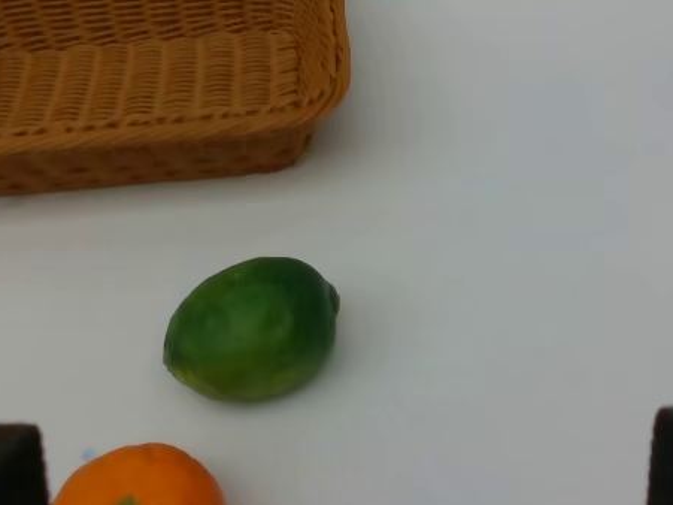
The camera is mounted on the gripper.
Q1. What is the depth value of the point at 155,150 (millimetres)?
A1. 521 millimetres.

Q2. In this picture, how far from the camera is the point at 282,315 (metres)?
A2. 0.413 metres.

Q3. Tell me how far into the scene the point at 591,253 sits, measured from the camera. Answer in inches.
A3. 19.2 inches.

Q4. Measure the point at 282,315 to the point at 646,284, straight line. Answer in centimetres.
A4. 19.3 centimetres.

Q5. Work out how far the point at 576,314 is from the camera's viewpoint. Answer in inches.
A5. 18.1 inches.

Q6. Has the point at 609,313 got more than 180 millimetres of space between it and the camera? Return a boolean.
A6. True

